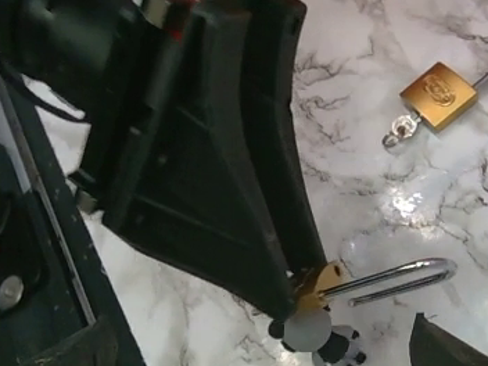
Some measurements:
- side-to-side offset of the padlock at pixel (440, 96) from fingertips
[A] right by 100 mm
[B] left by 100 mm
- A
- How deep is the padlock at pixel (440, 96) relative to the fingertips, in the gripper's pointing direction?
[A] 200 mm
[B] 436 mm
[C] 951 mm
- A
